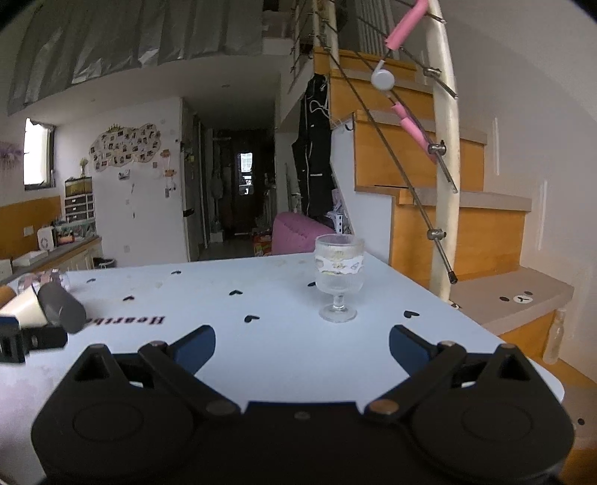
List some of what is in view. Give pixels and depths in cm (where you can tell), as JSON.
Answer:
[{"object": "grey cup", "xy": [62, 307]}, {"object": "clear stemmed glass", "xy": [338, 278]}, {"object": "white railing post", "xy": [446, 149], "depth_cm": 45.7}, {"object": "wooden staircase", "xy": [488, 239], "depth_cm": 71.0}]

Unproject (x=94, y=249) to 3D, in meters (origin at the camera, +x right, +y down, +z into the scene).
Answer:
(-2.300, -0.101, 2.406)

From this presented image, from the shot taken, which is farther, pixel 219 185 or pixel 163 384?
pixel 219 185

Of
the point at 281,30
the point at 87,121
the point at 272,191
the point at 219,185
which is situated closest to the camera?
the point at 281,30

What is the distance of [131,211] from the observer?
257.8 centimetres

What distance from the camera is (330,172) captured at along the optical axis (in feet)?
3.552

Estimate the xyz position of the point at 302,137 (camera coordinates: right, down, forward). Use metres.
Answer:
(-0.013, -0.602, 1.286)

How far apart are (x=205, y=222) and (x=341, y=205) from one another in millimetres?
3225

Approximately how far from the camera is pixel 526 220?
0.735m

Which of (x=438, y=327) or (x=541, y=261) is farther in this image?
(x=541, y=261)

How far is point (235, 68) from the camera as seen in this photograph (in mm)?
1883

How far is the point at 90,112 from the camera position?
6.696ft

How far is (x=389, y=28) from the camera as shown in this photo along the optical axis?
3.914 feet

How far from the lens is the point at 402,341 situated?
111 mm

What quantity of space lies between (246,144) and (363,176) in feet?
13.290

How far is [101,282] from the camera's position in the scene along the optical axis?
0.561 metres

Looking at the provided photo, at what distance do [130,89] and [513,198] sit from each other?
2.899 meters

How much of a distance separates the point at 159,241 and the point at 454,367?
3127 millimetres
